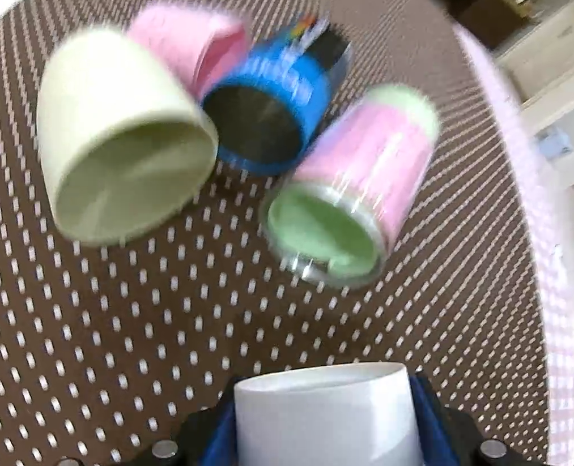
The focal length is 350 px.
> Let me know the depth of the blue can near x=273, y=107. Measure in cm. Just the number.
15
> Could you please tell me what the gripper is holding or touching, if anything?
The gripper appears to be holding a white cup.
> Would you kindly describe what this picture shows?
Several cup-like containers in cream, pink, blue and pink with green lie on a brown surface with white dots, while a white cup is at the gripper in the foreground.
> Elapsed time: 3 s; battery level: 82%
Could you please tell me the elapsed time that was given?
The elapsed time given is 3 s.
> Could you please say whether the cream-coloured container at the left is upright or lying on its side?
Lying on its side
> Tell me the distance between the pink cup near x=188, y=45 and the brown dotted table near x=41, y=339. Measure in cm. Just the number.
15
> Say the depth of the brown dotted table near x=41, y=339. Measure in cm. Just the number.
12
